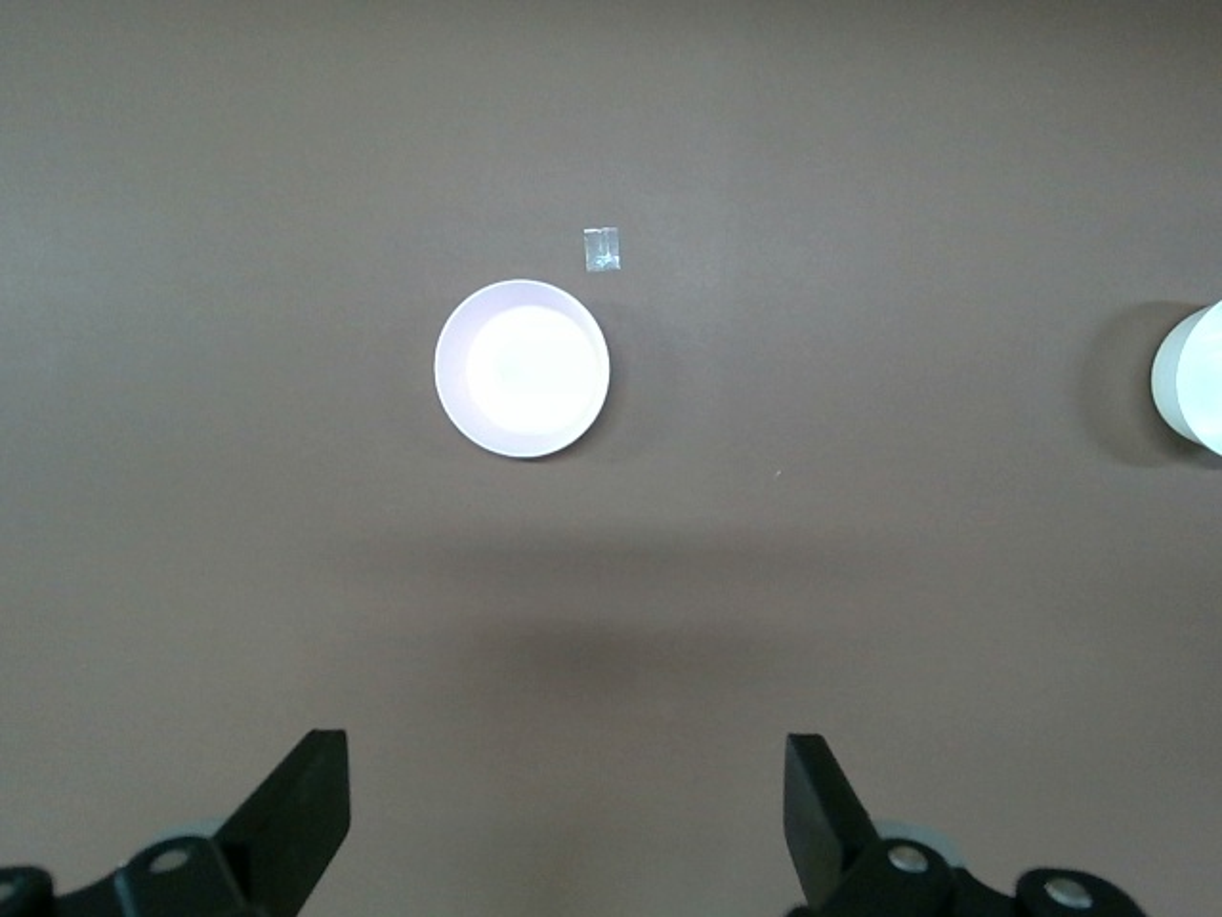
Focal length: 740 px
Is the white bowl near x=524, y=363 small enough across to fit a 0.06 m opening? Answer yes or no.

No

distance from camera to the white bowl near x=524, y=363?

About 0.544 m

